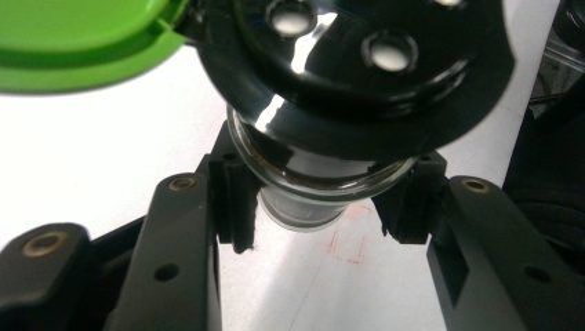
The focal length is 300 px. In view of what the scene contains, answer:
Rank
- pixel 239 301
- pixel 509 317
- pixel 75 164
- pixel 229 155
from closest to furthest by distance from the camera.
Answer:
pixel 509 317 → pixel 229 155 → pixel 239 301 → pixel 75 164

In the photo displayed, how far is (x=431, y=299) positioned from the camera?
0.22 metres

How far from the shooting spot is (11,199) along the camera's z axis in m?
0.22

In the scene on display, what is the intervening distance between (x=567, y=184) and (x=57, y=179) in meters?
0.40

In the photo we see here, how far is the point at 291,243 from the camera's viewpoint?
0.734ft

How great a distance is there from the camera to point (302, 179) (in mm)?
80

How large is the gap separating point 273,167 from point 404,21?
47 millimetres

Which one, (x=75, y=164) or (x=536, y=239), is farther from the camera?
(x=75, y=164)

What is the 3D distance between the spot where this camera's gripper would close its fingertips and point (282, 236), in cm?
13.1

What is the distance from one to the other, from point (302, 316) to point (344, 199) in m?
0.16

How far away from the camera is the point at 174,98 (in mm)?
253

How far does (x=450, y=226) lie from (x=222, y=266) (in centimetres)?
17.6

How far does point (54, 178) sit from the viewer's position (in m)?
0.23

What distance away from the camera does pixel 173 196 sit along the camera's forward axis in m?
0.07

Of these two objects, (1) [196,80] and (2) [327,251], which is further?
(1) [196,80]

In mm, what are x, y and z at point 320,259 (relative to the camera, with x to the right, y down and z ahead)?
(21, 70, 222)

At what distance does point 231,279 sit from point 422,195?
16.5 cm

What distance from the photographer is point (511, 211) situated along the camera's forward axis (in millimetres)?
70

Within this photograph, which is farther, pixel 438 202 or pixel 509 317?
pixel 438 202

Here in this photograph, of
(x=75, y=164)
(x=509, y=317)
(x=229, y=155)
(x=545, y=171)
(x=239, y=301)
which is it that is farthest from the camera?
(x=545, y=171)

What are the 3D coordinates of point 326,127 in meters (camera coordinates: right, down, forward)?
(0.006, -0.007, 0.054)

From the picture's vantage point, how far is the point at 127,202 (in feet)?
0.74

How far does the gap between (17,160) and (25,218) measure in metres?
0.05

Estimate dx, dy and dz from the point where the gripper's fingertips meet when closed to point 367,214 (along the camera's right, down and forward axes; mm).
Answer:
(54, 43, 126)

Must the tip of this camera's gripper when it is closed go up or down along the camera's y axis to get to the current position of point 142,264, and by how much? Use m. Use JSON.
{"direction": "down", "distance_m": 0.023}

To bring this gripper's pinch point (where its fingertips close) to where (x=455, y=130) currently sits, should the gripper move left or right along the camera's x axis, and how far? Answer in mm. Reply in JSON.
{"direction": "right", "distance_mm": 25}

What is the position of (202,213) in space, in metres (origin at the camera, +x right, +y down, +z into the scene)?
(-0.021, 0.011, 0.069)
